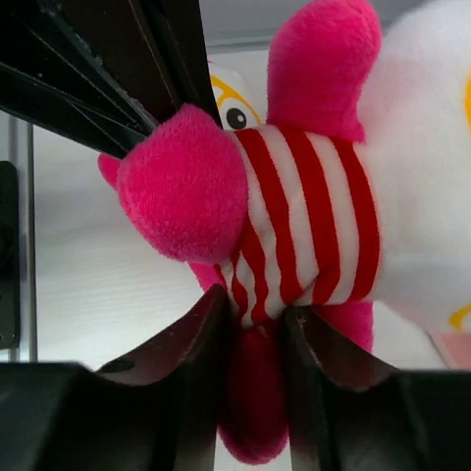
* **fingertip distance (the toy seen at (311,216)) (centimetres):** 5.6
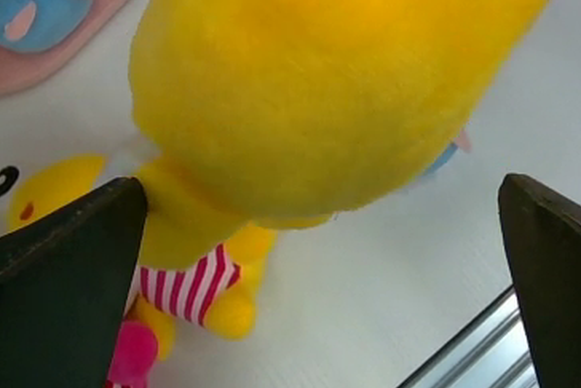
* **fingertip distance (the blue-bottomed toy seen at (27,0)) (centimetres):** 35.6
